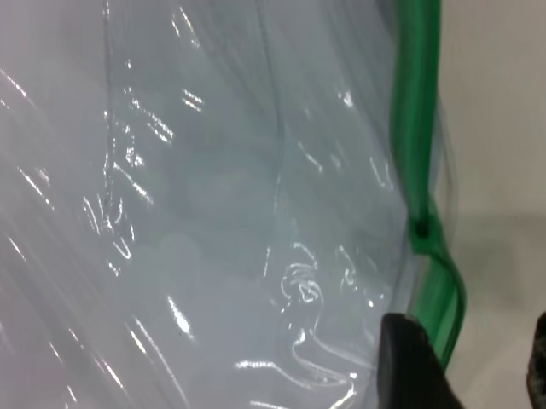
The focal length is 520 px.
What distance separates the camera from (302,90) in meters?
0.199

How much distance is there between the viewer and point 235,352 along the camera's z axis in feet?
0.651

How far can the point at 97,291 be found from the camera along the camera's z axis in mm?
208

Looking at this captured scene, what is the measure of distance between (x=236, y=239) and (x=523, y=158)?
10.6 centimetres

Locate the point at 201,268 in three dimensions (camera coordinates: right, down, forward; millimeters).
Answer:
(-26, 24, 204)

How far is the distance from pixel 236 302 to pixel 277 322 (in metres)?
0.017

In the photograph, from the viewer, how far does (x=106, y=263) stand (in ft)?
0.684

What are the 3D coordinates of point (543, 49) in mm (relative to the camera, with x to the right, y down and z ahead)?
(94, -55, 180)

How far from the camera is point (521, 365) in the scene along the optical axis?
7.12 inches

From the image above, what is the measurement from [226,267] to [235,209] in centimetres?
2.3

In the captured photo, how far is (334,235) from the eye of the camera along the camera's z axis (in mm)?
197

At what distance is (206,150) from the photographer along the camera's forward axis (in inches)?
8.09

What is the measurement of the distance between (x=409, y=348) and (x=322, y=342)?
0.303ft

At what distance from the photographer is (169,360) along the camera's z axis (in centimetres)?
20.1

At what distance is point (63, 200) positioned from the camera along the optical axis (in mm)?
213

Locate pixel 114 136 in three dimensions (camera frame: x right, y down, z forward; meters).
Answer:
(-0.062, -0.029, 0.212)

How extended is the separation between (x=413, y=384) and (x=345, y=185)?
11.0cm

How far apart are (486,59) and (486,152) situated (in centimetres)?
3.3
